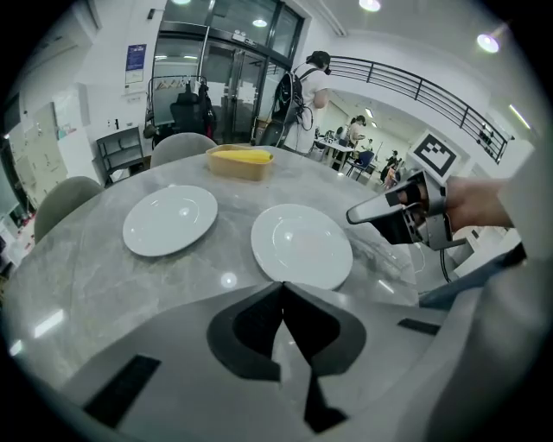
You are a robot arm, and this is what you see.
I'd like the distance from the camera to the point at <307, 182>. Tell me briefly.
From the viewpoint of this photo, the point at <307, 182> is 366 mm away.
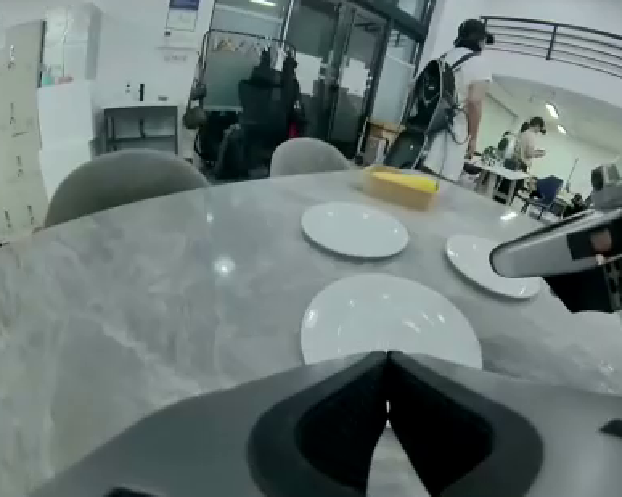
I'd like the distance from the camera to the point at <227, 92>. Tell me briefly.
From the viewpoint of this photo, the point at <227, 92> is 2536 mm away.
